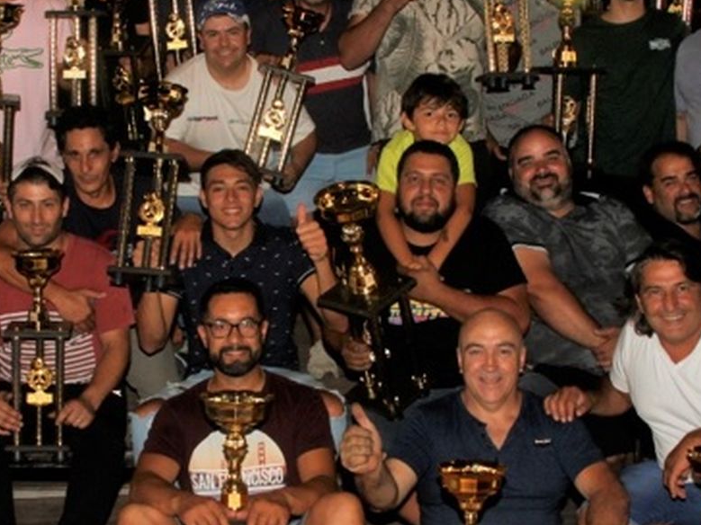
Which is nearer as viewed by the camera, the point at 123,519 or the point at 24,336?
the point at 123,519

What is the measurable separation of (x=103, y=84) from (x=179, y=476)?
2.08 metres

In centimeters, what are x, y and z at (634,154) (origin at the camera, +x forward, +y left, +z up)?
(635, -115, 44)

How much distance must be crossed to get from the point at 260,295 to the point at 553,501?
104 cm

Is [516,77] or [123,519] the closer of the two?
[123,519]

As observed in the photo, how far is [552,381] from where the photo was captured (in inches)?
205

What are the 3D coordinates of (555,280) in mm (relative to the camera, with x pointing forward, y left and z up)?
(5322, -699, -60)

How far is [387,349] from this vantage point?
5.09m

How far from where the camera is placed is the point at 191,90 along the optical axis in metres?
5.81

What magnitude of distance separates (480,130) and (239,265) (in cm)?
140

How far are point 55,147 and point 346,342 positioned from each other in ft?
5.54

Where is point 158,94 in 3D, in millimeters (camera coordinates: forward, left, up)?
(5213, 645, 564)

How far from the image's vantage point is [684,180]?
18.5ft

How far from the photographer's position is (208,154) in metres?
5.74

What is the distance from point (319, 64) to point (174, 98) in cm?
111

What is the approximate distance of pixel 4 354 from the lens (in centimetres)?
502

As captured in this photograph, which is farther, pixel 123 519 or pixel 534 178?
pixel 534 178

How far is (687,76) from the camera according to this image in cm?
643

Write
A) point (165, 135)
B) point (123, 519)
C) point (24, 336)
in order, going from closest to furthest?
point (123, 519) < point (24, 336) < point (165, 135)

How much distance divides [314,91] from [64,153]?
115cm

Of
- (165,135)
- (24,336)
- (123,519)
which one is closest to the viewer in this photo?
(123,519)

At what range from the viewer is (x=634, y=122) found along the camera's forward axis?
634cm

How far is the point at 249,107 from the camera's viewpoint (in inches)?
227
